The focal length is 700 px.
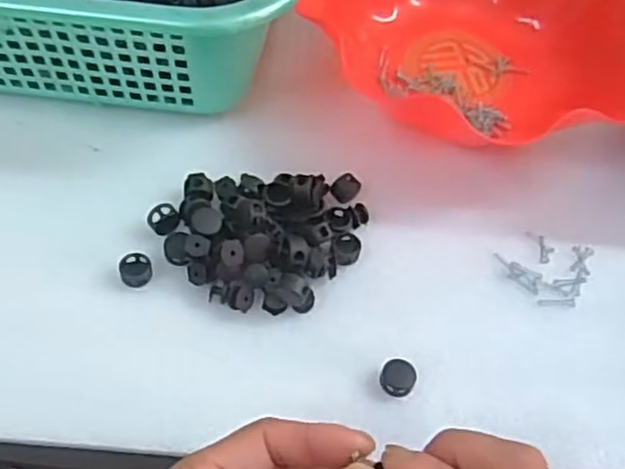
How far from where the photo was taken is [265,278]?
372 mm

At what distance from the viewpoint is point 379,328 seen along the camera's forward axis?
37.6cm

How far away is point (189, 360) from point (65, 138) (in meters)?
0.169

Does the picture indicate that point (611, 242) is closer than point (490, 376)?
No

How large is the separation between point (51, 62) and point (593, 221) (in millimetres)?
338

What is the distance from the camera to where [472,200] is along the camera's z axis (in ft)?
1.403

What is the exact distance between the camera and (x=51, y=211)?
39.4cm

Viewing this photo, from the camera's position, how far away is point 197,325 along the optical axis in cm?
36.4

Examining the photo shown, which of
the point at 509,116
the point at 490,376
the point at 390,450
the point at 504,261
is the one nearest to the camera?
the point at 390,450

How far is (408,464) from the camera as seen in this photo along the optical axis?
253 millimetres

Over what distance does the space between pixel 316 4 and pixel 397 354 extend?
0.242m

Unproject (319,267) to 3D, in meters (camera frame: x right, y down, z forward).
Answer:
(0.003, 0.018, 0.380)

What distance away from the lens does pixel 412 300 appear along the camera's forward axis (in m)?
0.386

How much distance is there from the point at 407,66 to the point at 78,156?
23.0cm

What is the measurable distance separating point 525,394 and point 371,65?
24.1 centimetres

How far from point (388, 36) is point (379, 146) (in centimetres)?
10.7

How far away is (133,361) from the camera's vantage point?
13.98 inches

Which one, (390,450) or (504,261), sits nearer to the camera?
(390,450)

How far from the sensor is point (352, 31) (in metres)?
0.479

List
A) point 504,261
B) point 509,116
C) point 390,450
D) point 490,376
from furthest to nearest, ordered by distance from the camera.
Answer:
point 509,116 > point 504,261 > point 490,376 > point 390,450

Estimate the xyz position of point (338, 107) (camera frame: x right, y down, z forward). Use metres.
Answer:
(0.015, -0.079, 0.436)

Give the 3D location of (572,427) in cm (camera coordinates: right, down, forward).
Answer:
(12.8, 9.6, 35.4)

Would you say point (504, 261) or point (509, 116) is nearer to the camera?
point (504, 261)
